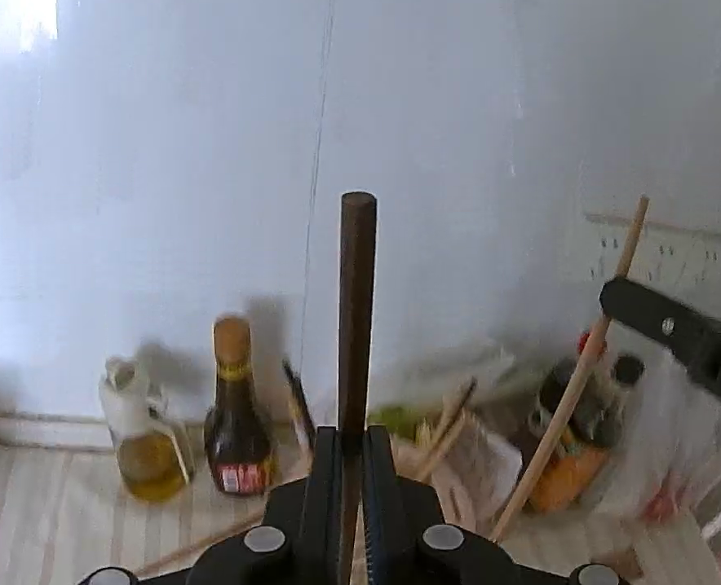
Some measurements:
Operator: What's the depth to the point at (238, 195)? (in centimetres) Answer in JSON.
Robot: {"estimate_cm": 40.6}
Operator: Based on this photo, what's the distance between the point at (36, 401) and the point at (302, 271)? (in centimetres) Answer in JSON.
Robot: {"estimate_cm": 38.5}
Operator: what depth is the point at (123, 559) at
(in centimetres) Answer in JSON.
Robot: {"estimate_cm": 45.4}
Operator: In this image, which is closer: the point at (469, 197) or the point at (101, 74)? Answer in JSON.
Robot: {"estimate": "point at (101, 74)"}
Operator: Relative to the camera, is the point at (36, 401) nearer than the point at (135, 407)? Answer in JSON.
Robot: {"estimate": false}
